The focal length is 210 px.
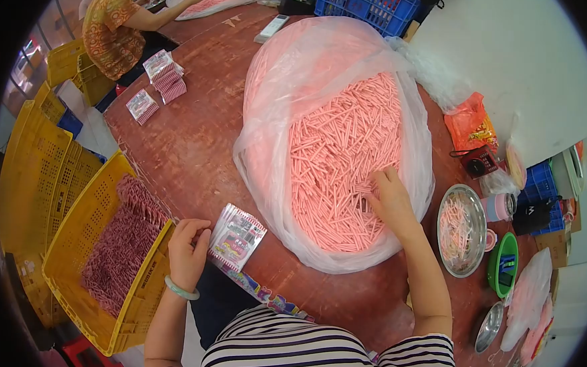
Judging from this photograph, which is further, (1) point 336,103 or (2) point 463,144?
(2) point 463,144

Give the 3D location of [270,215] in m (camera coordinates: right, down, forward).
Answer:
(-0.039, 0.054, 0.342)

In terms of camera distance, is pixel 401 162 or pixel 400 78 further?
pixel 400 78

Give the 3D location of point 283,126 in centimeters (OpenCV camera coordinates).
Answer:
(-1.7, -9.6, 33.6)

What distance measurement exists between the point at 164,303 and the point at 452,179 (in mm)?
789

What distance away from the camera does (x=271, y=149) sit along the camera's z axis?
34.6 centimetres

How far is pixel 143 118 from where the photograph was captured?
1.361ft

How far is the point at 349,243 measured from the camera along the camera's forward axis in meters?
0.39

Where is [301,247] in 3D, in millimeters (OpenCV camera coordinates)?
(13, 111, 341)

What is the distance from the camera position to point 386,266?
39.9 centimetres

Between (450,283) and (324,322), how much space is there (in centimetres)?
38.4

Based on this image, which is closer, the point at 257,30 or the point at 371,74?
the point at 371,74

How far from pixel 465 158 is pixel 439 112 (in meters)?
0.19

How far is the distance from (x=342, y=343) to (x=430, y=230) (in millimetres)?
362

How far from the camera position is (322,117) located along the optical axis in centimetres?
38.1

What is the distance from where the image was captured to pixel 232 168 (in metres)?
0.42

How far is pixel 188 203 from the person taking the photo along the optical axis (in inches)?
15.32

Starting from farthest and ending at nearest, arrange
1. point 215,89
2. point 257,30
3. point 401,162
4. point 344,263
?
point 257,30 → point 215,89 → point 401,162 → point 344,263

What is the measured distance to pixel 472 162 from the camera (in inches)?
18.62

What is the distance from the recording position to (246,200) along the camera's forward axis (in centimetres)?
40.7

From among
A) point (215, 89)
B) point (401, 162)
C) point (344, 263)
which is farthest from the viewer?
point (215, 89)

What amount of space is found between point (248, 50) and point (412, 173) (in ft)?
1.89

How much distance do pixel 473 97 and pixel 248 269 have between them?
0.86 metres
